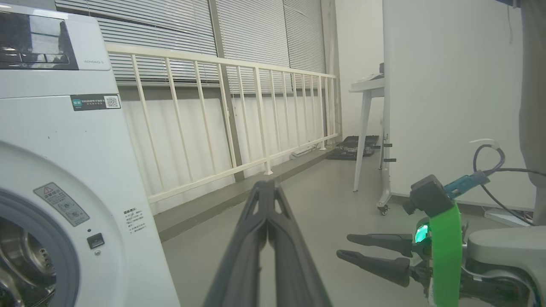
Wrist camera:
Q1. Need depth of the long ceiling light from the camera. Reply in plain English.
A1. I can't tell, because I don't see any long ceiling light.

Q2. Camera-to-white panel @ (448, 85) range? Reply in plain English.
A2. Somewhere near 36.4 inches.

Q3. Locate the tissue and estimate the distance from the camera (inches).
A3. I don't see a tissue.

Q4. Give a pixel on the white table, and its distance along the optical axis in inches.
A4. (366, 85), 44.9 inches

